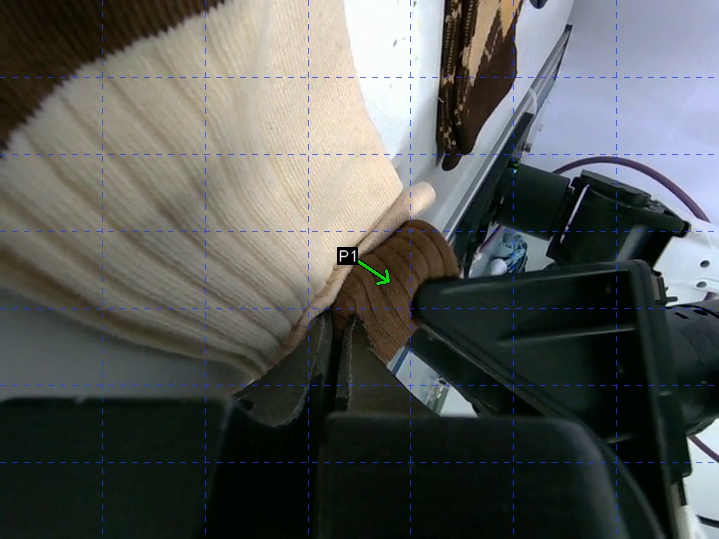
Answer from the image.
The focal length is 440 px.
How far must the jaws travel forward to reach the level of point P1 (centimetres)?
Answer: 1.2cm
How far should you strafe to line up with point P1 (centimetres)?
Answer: 1.6cm right
